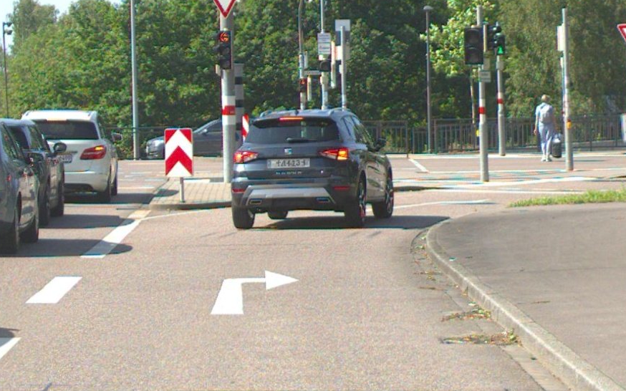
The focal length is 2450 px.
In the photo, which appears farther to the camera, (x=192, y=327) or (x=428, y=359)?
(x=192, y=327)

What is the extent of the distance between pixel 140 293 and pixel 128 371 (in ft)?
19.0

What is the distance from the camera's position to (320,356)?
15.6 m

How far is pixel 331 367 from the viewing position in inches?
585

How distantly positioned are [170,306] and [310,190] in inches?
464

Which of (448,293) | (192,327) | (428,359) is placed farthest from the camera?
(448,293)

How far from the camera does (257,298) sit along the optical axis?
65.9 ft

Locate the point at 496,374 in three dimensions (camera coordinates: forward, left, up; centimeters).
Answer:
(1451, -108, -105)

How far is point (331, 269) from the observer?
23.9 meters

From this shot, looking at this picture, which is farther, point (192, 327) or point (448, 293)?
point (448, 293)

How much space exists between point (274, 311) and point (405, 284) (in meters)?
3.03

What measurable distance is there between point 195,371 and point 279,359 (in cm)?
88

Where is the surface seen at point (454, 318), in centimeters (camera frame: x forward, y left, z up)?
(1829, -105, -91)

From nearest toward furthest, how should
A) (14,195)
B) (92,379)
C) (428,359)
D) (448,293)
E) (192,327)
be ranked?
(92,379) → (428,359) → (192,327) → (448,293) → (14,195)

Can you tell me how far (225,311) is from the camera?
18.9 meters

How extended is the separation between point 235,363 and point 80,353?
3.72ft

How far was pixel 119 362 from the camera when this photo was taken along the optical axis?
49.4 ft

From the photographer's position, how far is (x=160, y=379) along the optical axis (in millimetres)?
14225

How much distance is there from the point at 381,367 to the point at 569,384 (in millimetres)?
1375

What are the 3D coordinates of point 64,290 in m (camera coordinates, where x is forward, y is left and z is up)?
(21.03, 2.13, -0.81)

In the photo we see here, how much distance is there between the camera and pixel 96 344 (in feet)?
53.1

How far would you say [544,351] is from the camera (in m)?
15.9

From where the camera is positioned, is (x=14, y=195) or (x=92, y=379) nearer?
(x=92, y=379)
